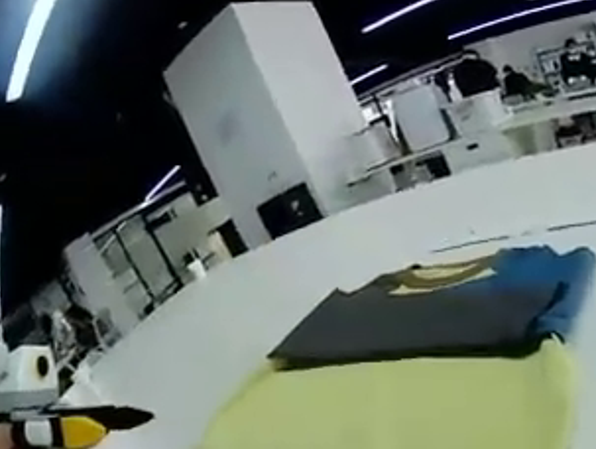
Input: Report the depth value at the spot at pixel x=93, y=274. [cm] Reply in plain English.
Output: Somewhere near 543.8 centimetres.
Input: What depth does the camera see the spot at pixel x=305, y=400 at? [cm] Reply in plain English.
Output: I'd estimate 34.6 centimetres.
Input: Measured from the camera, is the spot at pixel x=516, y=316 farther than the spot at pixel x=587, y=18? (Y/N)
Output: N
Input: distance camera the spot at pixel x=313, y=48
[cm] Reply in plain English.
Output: Roughly 333.1 centimetres from the viewpoint.
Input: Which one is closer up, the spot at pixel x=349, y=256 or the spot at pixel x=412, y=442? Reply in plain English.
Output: Looks like the spot at pixel x=412, y=442.
